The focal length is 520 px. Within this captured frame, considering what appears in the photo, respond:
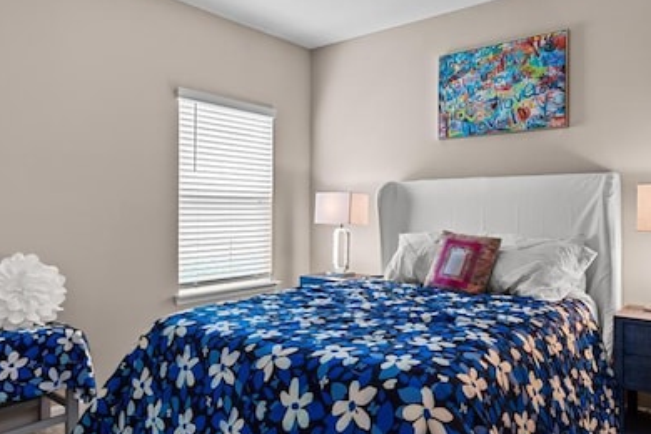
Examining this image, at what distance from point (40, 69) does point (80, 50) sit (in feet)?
0.91

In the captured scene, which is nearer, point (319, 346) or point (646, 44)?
point (319, 346)

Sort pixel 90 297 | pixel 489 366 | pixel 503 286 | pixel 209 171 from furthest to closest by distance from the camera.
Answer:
1. pixel 209 171
2. pixel 90 297
3. pixel 503 286
4. pixel 489 366

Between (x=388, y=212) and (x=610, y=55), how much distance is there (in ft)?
5.98

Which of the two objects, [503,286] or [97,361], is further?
[97,361]

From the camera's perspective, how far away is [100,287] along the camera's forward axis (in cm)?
344

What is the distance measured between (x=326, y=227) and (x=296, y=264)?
0.42 meters

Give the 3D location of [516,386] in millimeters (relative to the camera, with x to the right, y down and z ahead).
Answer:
(650, 574, 1713)

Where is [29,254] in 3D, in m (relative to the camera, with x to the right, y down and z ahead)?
(-1.66, 0.22, 3.13)

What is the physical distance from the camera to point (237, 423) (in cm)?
180

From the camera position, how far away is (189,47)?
3909mm

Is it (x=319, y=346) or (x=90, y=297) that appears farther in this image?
(x=90, y=297)

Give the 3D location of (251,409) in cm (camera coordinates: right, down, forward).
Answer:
(-24, 65, 177)

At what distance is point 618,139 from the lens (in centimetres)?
305

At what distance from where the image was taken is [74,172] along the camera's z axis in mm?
3336

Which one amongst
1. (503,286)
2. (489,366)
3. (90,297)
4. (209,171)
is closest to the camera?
(489,366)

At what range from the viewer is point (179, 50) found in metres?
3.85

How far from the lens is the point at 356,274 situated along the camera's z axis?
4249 mm

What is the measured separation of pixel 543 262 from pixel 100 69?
2.93m

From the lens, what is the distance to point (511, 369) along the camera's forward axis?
174cm

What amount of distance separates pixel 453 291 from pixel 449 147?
1.37 meters

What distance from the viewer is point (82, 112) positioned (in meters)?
3.37

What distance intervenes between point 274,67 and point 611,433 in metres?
3.60
